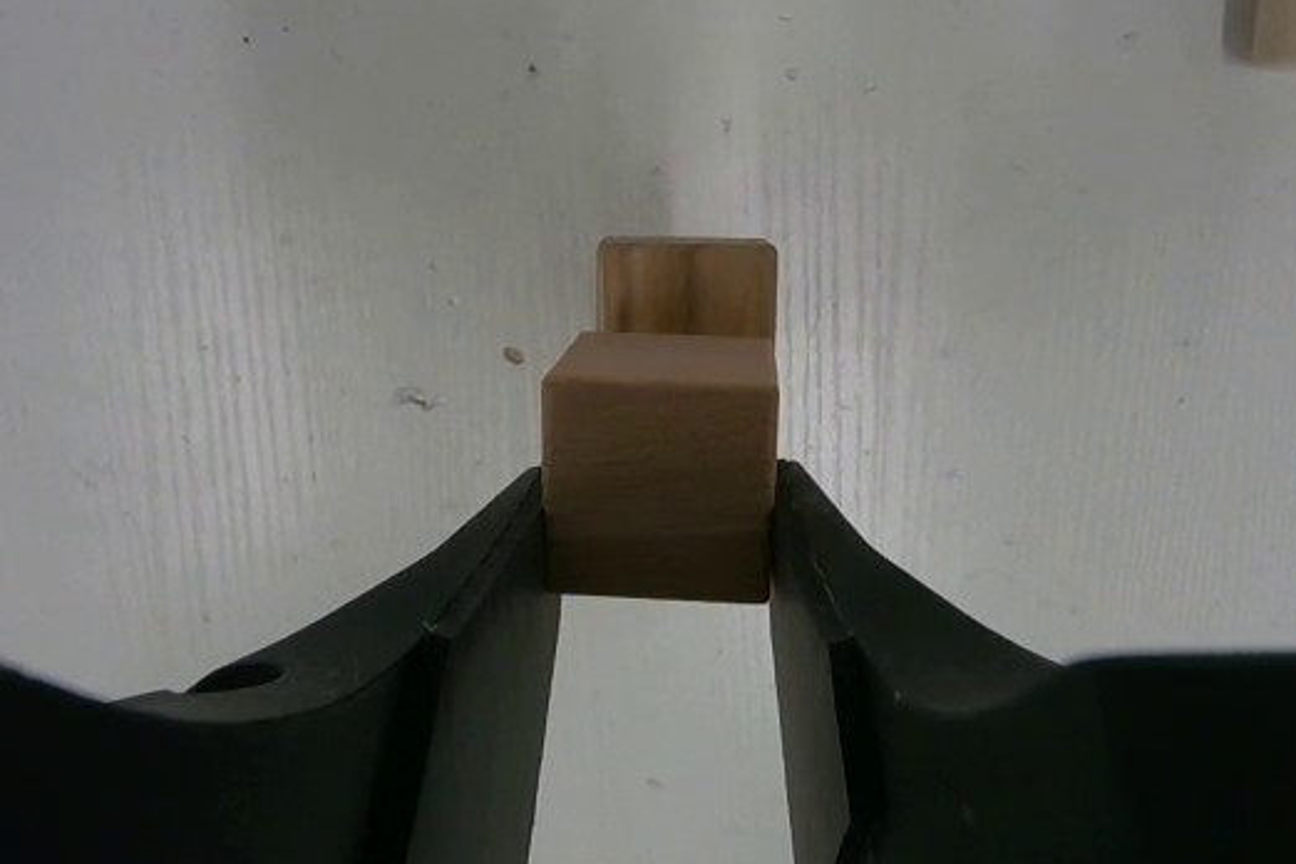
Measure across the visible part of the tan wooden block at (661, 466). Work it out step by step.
True size ≈ 3.0 cm
Opposite edges: (544, 461), (772, 471)
Size in pixels = sqrt((772 - 544)^2 + (471 - 461)^2) = 228 px
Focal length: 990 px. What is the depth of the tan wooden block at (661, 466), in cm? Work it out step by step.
Depth = focal length * true size / size in pixels = 990 * 3.0 / 228 = 13.0 cm
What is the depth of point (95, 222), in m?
0.237
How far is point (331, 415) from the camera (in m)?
0.251
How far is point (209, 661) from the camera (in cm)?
26.3
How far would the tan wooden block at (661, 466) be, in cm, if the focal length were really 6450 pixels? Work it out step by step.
Depth = focal length * true size / size in pixels = 6450 * 3.0 / 228 = 84.9 cm
